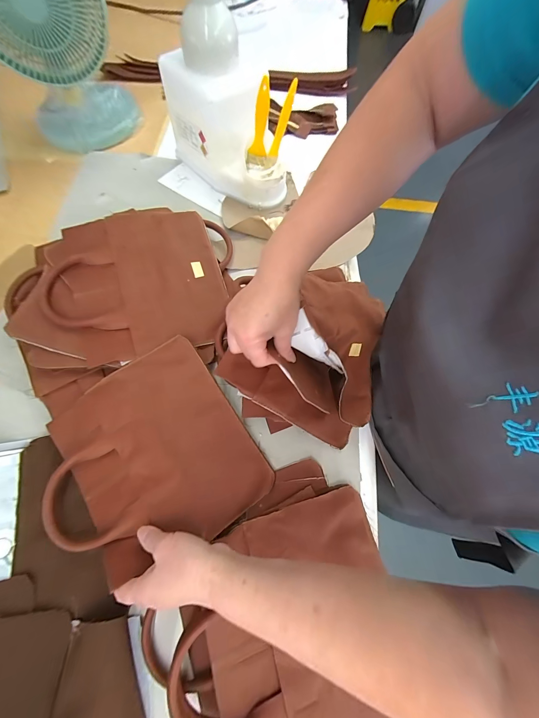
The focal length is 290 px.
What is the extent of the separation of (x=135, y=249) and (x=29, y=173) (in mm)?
380

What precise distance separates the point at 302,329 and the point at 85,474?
1.095 feet

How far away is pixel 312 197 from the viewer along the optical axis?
27.8 cm

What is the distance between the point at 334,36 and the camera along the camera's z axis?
41.66 inches

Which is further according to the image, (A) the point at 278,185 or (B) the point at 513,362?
(A) the point at 278,185

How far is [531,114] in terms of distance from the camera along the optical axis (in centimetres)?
16.4

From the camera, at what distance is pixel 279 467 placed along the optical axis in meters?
0.399

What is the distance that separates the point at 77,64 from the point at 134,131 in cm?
12.5

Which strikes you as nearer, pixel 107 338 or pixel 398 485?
pixel 398 485

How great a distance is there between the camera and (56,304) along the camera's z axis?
0.412 metres

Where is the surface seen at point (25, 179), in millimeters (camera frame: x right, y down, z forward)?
(-491, -362, 574)

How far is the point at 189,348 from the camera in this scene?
0.408m

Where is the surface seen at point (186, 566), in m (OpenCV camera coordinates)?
(-0.076, 0.189, 0.260)

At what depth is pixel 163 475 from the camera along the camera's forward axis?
355mm

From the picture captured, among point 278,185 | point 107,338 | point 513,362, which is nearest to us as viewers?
point 513,362

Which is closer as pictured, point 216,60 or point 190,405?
point 190,405

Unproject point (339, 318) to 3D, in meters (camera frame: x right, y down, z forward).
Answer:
(0.115, -0.066, 0.467)

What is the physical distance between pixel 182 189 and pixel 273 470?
0.567 m

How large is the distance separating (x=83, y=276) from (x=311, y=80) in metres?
0.744

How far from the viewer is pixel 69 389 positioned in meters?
0.403

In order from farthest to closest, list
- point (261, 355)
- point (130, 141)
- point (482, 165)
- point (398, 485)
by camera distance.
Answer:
1. point (130, 141)
2. point (398, 485)
3. point (261, 355)
4. point (482, 165)

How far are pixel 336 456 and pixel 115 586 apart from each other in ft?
0.984

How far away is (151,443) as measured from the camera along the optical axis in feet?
1.208
